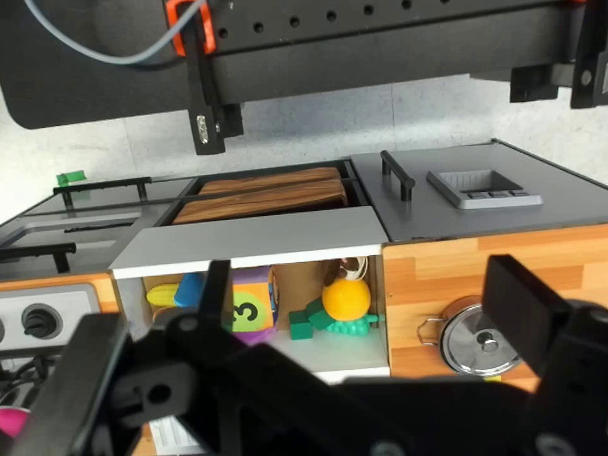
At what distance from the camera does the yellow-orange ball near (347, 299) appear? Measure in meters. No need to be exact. 0.61 meters
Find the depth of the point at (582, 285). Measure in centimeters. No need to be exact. 53 centimeters
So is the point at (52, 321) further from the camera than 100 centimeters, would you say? no
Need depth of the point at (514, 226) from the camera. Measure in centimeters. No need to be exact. 53 centimeters
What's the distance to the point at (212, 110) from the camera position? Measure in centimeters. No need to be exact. 32 centimeters
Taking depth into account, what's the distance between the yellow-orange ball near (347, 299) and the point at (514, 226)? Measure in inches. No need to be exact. 9 inches
